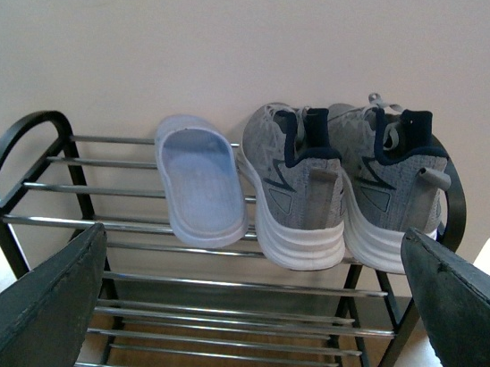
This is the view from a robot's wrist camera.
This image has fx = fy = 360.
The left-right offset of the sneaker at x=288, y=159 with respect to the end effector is 1.8 in right.
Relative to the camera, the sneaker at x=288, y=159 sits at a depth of 12.4 in.
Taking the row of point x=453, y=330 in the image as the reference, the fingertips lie above it.
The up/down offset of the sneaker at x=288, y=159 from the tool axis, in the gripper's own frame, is 3.5 in down.
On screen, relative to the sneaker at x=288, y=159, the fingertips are lower.
